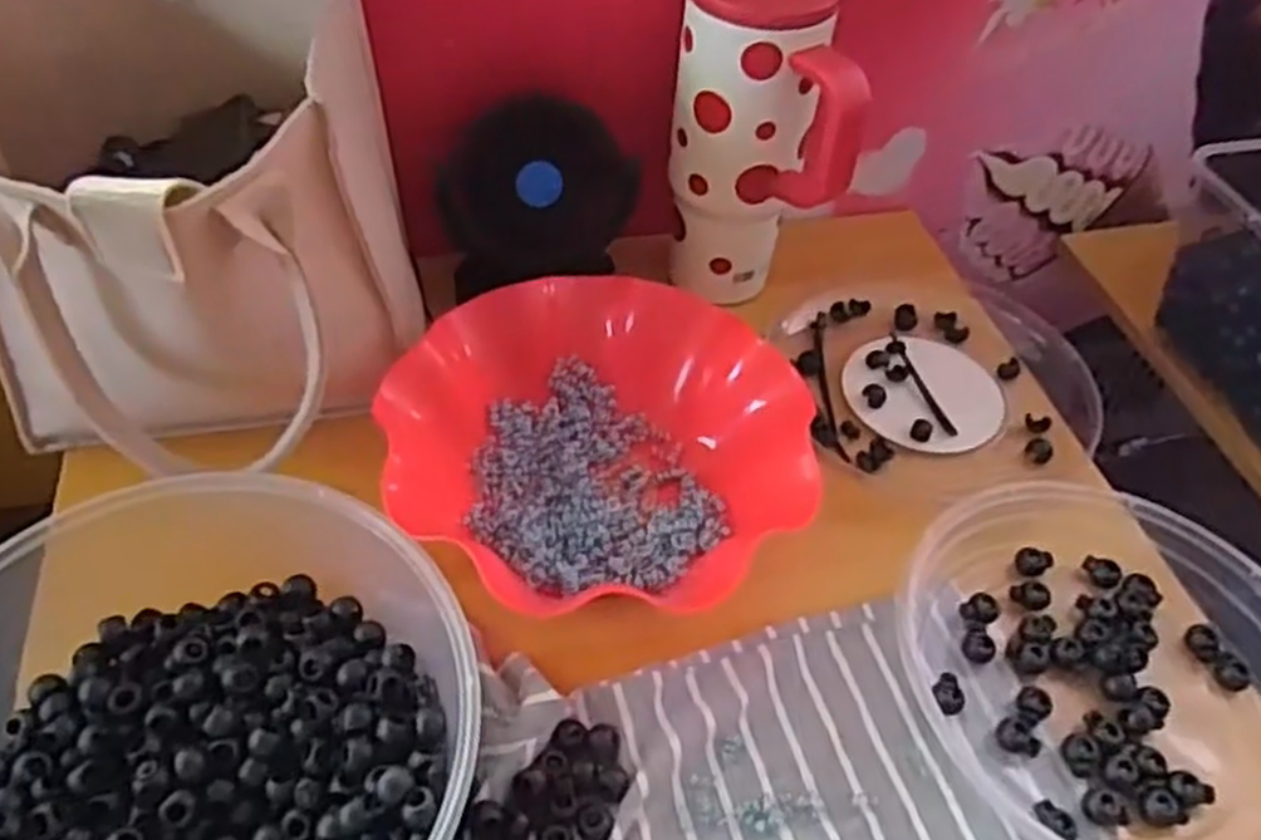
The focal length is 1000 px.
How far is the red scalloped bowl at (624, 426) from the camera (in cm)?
55.1
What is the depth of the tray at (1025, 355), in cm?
63.9
